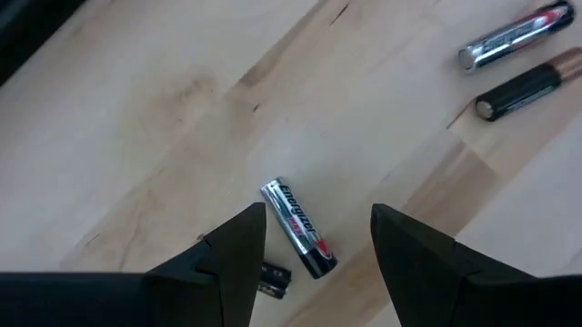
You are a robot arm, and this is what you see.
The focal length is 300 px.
Q: Which of the silver-and-black battery at [298, 227] or the shorter dark battery at [273, 277] sits with a smaller gap to the image's lower border?
A: the shorter dark battery
Q: If you read the image row by row starting at the bottom edge, which of the silver-and-black battery at [298, 227] or the shorter dark battery at [273, 277] comes up first?
A: the shorter dark battery
